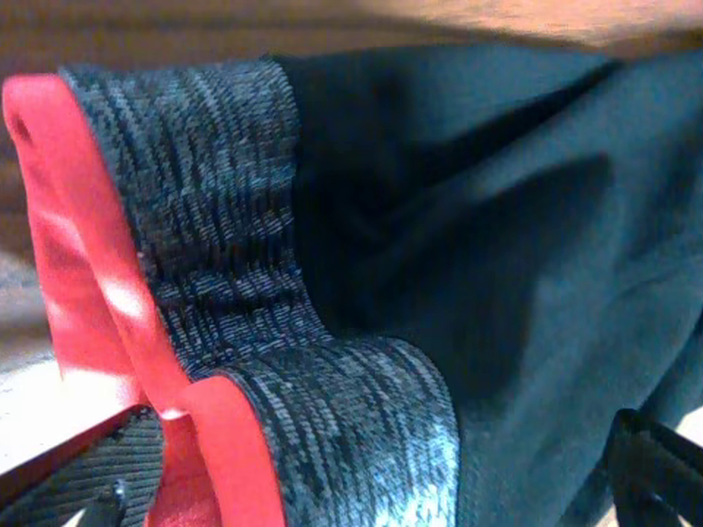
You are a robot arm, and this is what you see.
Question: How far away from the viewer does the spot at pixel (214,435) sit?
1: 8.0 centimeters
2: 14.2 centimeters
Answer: 1: 8.0 centimeters

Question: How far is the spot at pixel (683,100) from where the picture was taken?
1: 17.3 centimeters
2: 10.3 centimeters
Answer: 1: 17.3 centimeters

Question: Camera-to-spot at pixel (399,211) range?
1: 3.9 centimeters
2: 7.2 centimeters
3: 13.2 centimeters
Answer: 3: 13.2 centimeters

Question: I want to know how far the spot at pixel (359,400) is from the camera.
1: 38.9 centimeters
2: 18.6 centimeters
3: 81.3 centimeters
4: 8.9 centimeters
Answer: 4: 8.9 centimeters

